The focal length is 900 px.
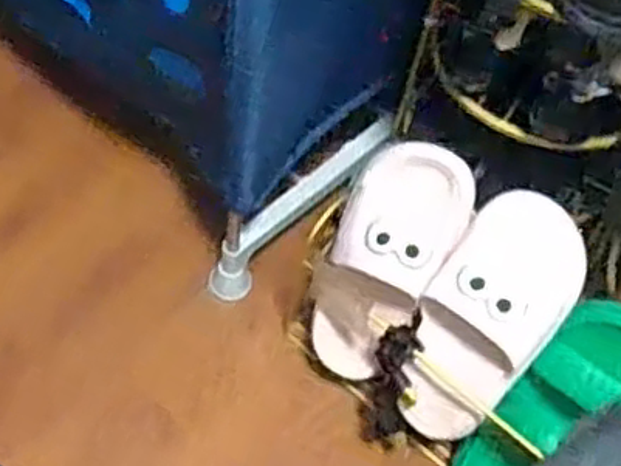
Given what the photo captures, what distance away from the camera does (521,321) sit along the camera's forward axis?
0.852 metres

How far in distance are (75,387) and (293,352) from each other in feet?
0.811

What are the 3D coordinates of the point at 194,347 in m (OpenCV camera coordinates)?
(-0.135, 0.131, 1.049)

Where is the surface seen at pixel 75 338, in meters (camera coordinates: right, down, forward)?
(-0.273, 0.123, 1.039)

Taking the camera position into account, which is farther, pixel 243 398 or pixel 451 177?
pixel 243 398

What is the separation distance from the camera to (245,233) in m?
1.023

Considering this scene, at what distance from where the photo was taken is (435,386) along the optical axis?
3.013 ft

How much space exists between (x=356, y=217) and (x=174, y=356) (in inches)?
11.79

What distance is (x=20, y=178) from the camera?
1.113m

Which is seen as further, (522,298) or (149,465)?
(149,465)

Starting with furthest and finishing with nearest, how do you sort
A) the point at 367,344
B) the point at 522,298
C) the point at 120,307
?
the point at 120,307
the point at 367,344
the point at 522,298

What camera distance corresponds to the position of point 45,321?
1.043 metres

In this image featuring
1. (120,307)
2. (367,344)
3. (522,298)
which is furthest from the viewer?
(120,307)

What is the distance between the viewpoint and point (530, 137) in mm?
849

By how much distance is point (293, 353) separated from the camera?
3.400 feet

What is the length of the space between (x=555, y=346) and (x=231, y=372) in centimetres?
34.8

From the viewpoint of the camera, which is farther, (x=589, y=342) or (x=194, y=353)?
(x=194, y=353)

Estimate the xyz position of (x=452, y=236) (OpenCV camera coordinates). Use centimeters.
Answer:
(12.9, 0.1, 87.5)

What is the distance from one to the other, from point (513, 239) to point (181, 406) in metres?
0.405

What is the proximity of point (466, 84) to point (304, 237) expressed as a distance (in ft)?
0.995

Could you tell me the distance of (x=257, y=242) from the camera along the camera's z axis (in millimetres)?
1049

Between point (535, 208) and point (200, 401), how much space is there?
415mm

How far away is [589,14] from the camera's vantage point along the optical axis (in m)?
0.769
